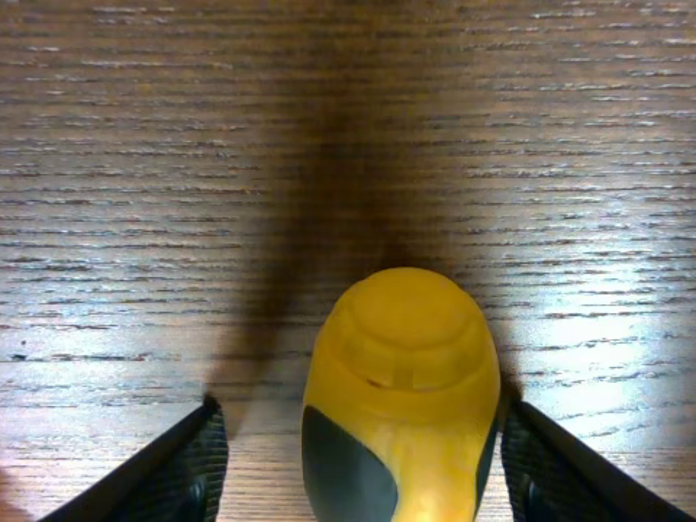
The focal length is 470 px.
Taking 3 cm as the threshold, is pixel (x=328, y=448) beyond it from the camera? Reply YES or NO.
YES

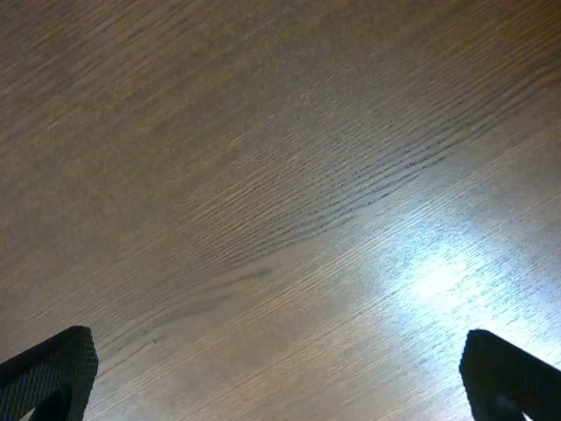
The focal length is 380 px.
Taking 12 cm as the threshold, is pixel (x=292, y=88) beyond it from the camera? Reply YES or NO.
YES

